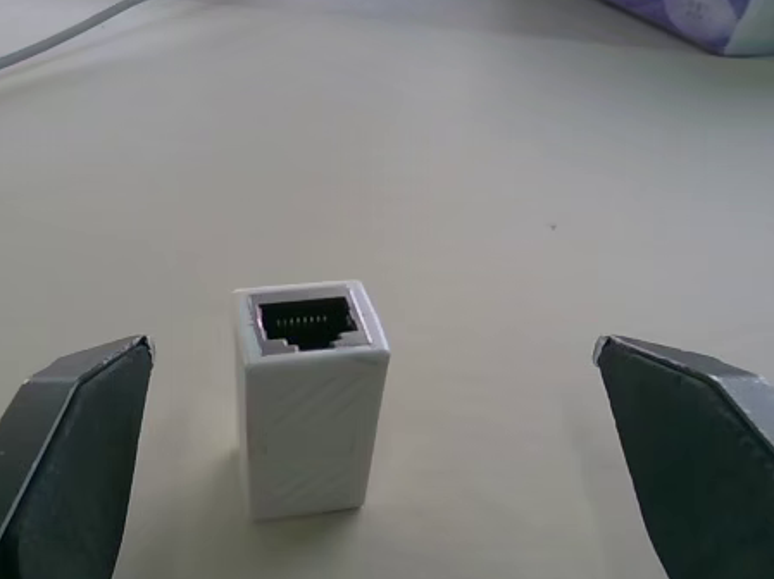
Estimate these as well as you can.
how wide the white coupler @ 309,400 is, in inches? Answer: 0.9 inches
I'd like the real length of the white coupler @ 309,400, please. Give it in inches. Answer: 1.6 inches
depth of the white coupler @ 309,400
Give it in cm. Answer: 10.3 centimetres
